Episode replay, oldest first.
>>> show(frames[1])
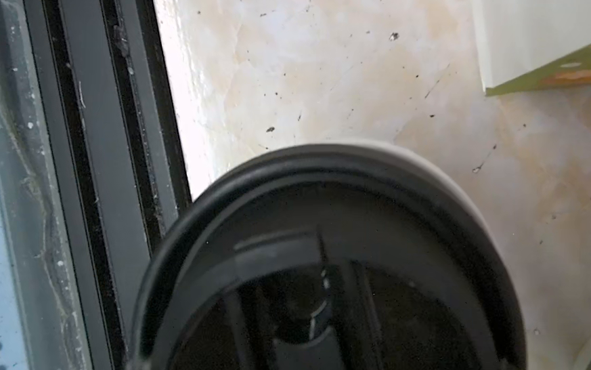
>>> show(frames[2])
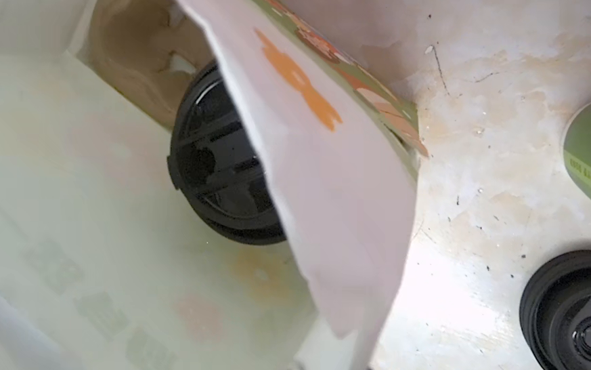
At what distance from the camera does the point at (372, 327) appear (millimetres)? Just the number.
91
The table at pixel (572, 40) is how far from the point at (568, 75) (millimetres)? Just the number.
22
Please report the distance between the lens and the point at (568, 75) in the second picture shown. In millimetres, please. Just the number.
292
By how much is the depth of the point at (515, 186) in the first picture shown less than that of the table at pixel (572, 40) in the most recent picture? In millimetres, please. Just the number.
63
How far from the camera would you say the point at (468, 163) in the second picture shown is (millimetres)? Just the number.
319
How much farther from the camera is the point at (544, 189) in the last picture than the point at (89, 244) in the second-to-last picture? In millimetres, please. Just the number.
71
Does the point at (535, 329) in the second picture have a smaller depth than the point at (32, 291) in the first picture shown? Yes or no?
no
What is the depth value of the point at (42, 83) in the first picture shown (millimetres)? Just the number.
238
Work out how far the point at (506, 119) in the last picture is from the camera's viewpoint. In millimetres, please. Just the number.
307
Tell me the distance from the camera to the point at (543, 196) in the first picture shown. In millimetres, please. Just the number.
223
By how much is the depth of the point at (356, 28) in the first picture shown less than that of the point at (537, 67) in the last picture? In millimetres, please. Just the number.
71
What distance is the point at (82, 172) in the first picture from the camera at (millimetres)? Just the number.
242
